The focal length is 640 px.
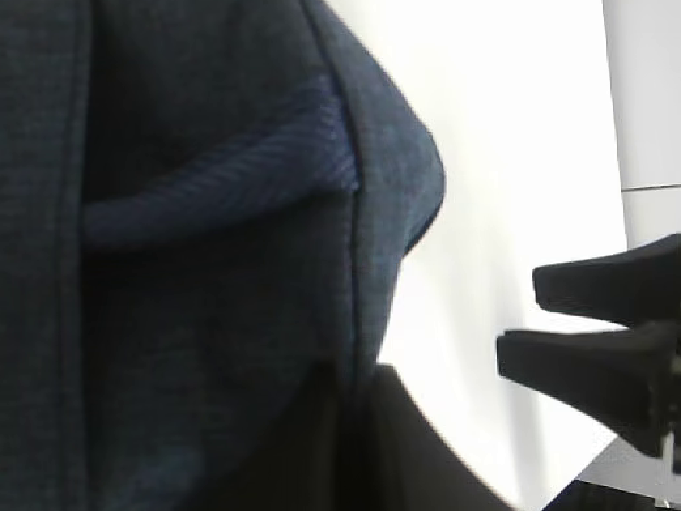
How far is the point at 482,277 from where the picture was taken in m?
0.547

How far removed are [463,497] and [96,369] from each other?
2.80 inches

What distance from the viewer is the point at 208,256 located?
0.115 m

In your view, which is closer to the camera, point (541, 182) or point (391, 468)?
point (391, 468)

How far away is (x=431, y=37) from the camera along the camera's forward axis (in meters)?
0.504

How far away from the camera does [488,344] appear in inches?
21.54

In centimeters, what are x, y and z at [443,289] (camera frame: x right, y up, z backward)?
(8.2, -2.7, -50.7)

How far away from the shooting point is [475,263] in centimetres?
54.0

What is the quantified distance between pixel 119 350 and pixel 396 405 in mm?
52

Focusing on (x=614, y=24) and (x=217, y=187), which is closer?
(x=217, y=187)

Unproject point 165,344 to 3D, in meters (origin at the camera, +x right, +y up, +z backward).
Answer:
(-0.032, -0.016, -0.117)

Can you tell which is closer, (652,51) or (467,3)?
(467,3)

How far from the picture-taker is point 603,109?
0.744 m

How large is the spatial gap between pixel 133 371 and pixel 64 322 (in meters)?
0.016

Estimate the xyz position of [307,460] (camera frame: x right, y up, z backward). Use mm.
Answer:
(-4, -26, -82)

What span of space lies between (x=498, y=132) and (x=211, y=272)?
0.501 meters

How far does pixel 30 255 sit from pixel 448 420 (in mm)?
437

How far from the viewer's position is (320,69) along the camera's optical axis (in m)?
0.106

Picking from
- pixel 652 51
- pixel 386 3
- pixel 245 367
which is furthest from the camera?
pixel 652 51

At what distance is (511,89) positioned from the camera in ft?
1.945

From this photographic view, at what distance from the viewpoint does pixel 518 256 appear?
0.589m

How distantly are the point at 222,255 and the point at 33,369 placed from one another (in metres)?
0.036

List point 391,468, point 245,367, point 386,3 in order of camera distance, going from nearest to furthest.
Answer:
point 391,468 → point 245,367 → point 386,3
